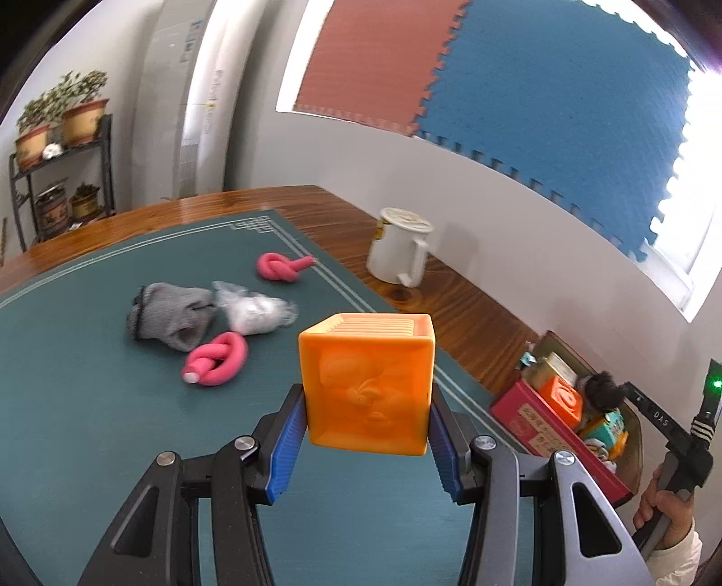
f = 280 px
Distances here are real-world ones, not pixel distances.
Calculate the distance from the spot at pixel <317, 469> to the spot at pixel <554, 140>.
The distance separating the spot at pixel <317, 469> and the spot at pixel <554, 140> is roughly 0.59 m.
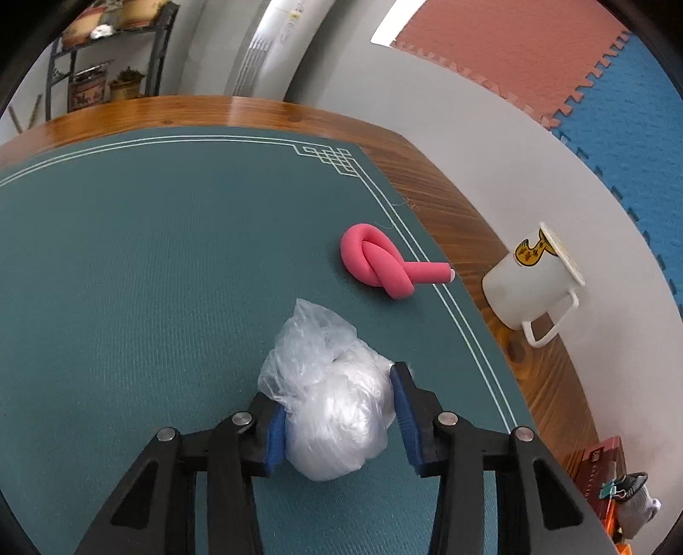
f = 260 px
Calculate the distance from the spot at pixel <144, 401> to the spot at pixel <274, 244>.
The distance separating the spot at pixel <144, 401> and the spot at pixel <274, 244> is roughly 0.12 m.
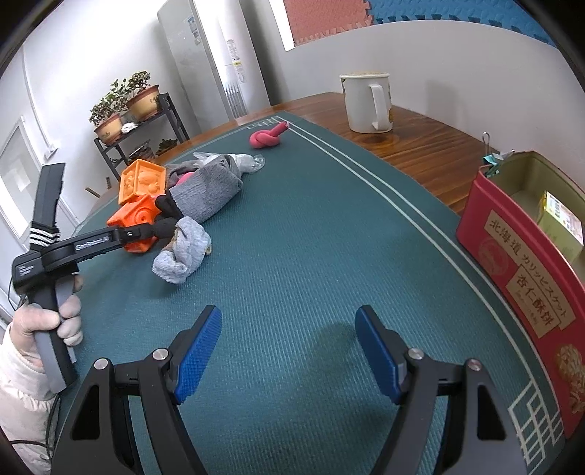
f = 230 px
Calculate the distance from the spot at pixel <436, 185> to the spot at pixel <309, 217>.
The distance separating the spot at pixel <436, 185> and the spot at pixel <309, 217> is roughly 0.15 m.
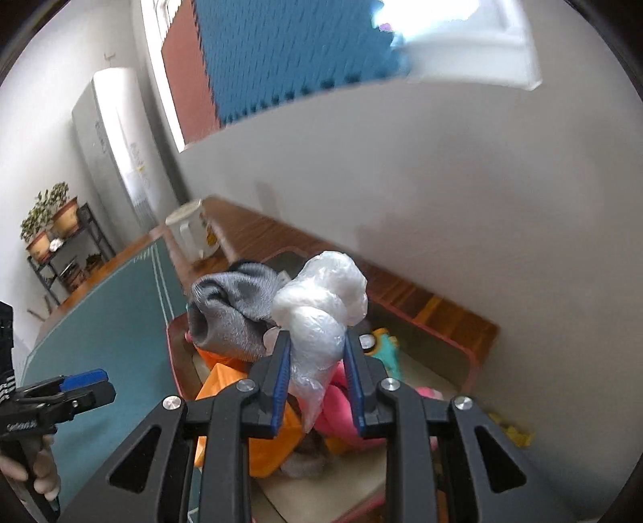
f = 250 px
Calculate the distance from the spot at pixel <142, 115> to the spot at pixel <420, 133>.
The distance separating the spot at pixel <142, 115> and the spot at pixel <420, 133> is roughly 1.65 m.
